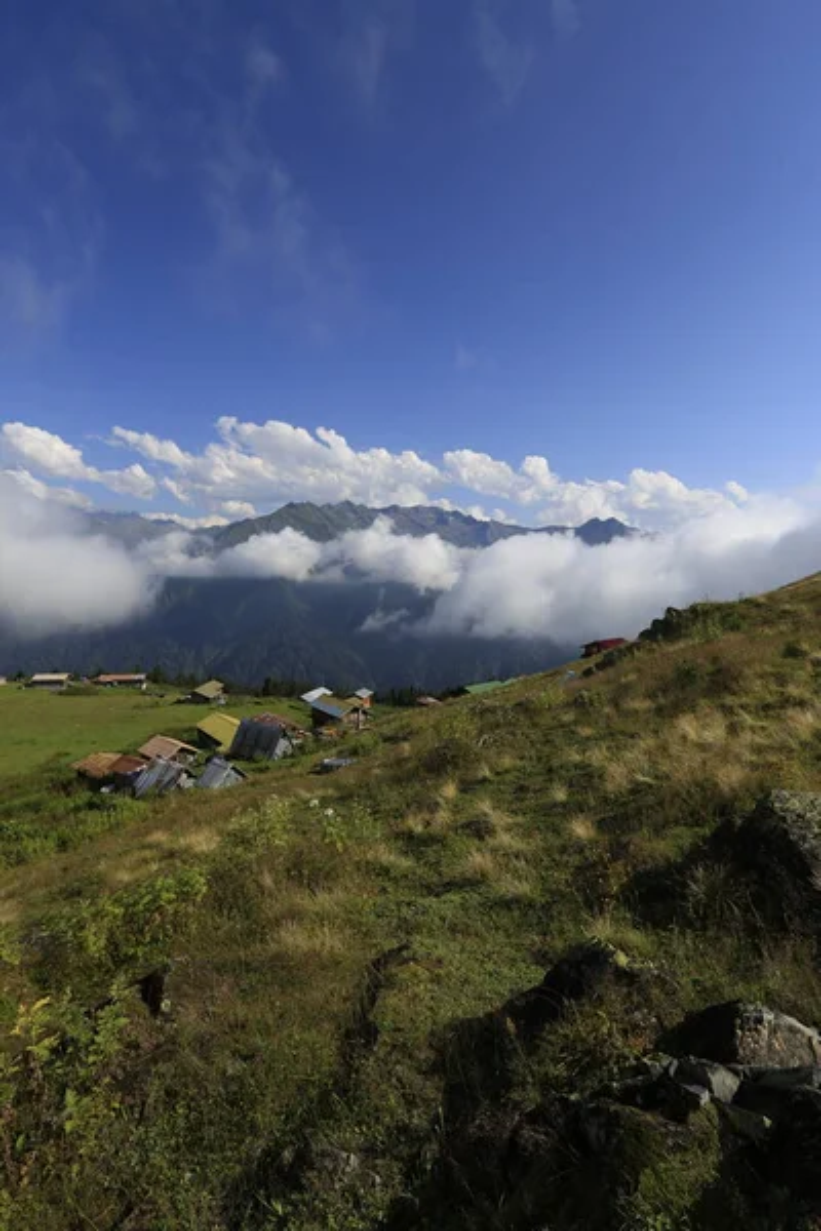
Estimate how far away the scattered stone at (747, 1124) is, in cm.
333.0
